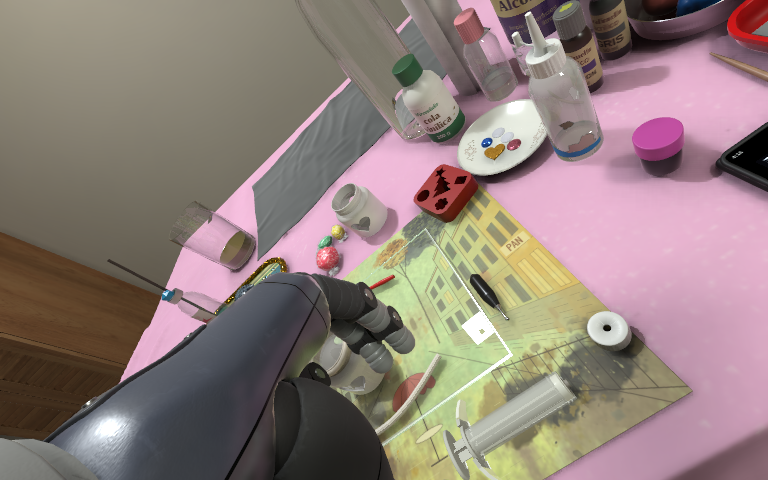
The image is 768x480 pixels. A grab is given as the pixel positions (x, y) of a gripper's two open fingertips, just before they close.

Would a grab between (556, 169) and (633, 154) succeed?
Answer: No

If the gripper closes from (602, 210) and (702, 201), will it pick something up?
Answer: No

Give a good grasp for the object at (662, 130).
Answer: [[622, 165], [704, 147]]

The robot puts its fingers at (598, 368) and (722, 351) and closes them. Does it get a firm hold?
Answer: No

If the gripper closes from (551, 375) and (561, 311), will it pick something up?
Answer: No

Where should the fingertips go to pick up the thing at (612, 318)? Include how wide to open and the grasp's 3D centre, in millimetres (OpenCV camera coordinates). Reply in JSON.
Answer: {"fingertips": [[577, 346], [644, 321]], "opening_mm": 47, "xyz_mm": [163, 68, 259]}

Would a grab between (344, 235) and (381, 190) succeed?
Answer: Yes

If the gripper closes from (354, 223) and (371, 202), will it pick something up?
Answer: No

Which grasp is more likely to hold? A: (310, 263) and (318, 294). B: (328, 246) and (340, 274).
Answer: B

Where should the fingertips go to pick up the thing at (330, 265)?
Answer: [[317, 275], [343, 244]]

